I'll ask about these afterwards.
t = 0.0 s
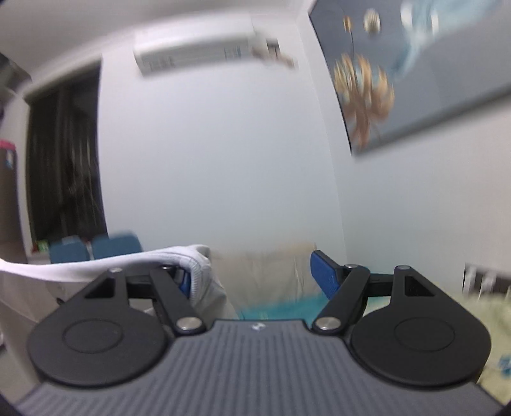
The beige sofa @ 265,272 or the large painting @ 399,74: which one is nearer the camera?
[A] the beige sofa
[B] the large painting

[B] the large painting

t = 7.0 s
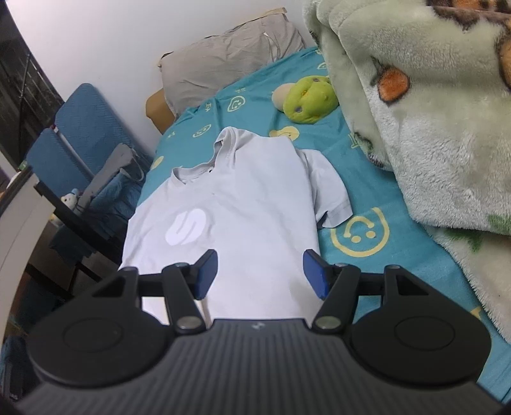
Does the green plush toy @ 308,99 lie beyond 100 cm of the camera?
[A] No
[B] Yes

[A] No

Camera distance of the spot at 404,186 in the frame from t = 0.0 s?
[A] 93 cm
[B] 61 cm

[A] 93 cm

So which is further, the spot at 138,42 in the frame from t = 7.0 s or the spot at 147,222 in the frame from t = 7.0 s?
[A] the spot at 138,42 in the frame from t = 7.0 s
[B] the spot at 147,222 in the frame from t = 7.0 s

[A] the spot at 138,42 in the frame from t = 7.0 s

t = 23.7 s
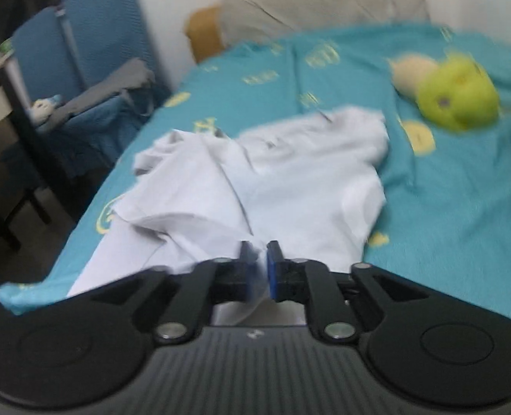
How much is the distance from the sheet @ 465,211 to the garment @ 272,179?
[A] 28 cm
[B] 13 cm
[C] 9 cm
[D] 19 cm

[D] 19 cm

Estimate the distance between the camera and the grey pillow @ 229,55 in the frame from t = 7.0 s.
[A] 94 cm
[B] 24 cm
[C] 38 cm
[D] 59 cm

[A] 94 cm

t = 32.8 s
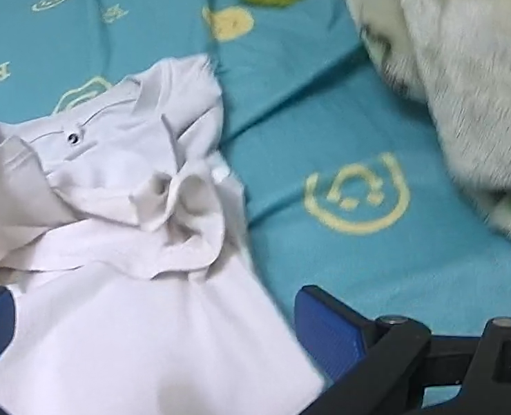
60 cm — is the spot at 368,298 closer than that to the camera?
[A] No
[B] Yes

[B] Yes

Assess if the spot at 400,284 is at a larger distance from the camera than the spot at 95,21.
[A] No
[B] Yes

[A] No

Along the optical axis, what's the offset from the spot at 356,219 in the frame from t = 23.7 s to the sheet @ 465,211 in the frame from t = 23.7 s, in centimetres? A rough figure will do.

4 cm

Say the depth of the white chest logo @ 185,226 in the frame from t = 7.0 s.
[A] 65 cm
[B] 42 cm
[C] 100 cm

[B] 42 cm

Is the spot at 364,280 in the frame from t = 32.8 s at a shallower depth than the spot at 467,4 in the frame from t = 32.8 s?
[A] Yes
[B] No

[B] No

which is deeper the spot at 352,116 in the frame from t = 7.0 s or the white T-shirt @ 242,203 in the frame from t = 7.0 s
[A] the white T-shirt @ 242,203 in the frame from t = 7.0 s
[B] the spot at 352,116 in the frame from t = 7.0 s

[A] the white T-shirt @ 242,203 in the frame from t = 7.0 s

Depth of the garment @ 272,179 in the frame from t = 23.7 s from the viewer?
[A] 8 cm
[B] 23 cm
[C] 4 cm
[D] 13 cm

[B] 23 cm

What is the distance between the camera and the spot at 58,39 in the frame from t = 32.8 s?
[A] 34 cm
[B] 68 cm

[B] 68 cm

